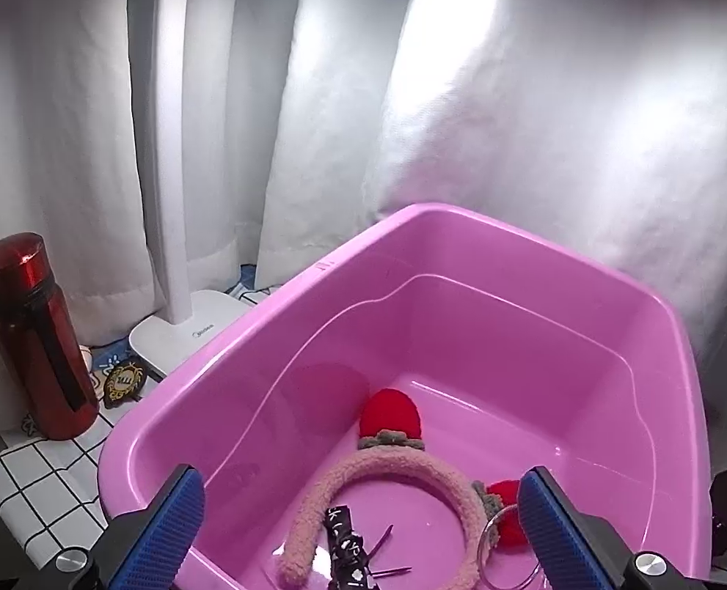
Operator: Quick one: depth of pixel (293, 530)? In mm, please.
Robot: 296 mm
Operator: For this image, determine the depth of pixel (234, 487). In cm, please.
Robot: 24.1 cm
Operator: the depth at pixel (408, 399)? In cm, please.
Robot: 41.3 cm
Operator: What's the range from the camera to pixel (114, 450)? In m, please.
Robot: 0.151 m
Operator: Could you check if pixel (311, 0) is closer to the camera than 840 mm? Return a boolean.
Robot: true
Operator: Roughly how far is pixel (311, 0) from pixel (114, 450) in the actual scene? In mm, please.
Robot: 405 mm
